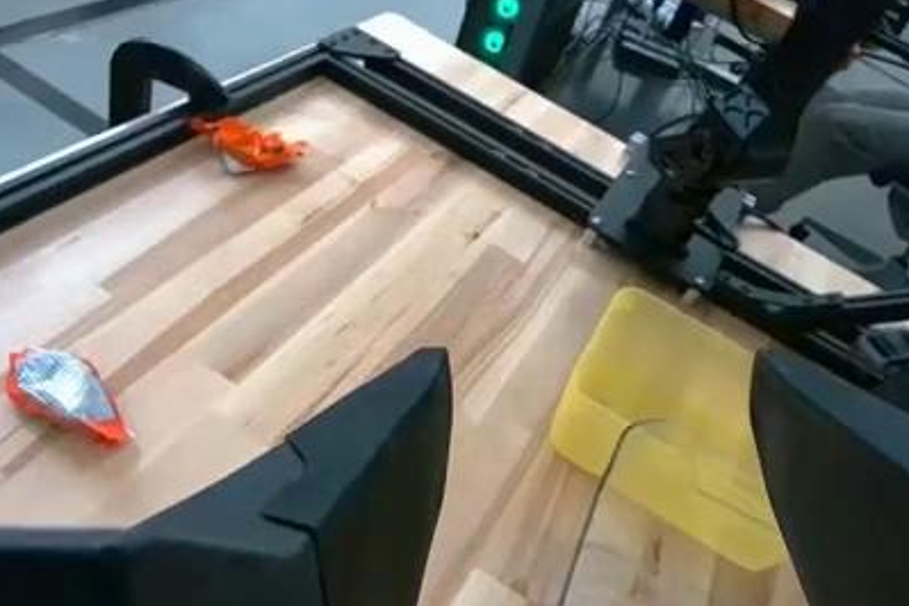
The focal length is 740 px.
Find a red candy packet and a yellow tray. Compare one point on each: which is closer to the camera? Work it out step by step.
Red candy packet: at (53, 381), depth: about 38.8 cm
Yellow tray: at (661, 374), depth: about 55.8 cm
Comparison: 38.8 < 55.8
Answer: red candy packet
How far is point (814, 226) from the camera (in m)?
2.433
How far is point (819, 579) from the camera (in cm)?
8.6
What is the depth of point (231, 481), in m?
0.066
